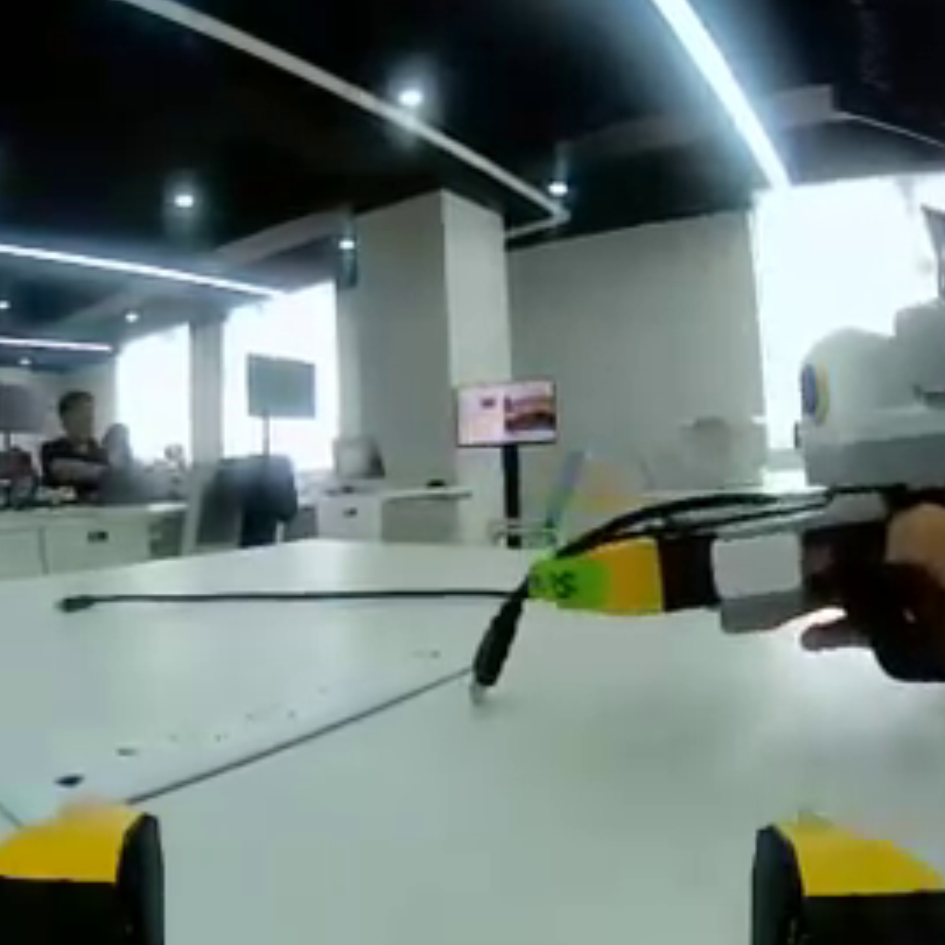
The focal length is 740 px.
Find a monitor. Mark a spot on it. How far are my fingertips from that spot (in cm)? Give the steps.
Where the fingertips would meet: at (425, 754), depth ~ 12.4 cm
Monitor: at (502, 414), depth ~ 420.5 cm
Forward = object depth - fingertip depth = 420.5 - 12.4 = 408.1 cm
Right of the fingertips ~ 36.0 cm
Down from the fingertips ~ -36.2 cm
Distance = sqrt(forward**2 + right**2 + down**2) = sqrt(408.1**2 + 36.0**2 + (-36.2)**2) = 411.3 cm
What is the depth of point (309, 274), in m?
6.427
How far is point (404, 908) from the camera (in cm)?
17.3
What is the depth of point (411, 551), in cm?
98.9
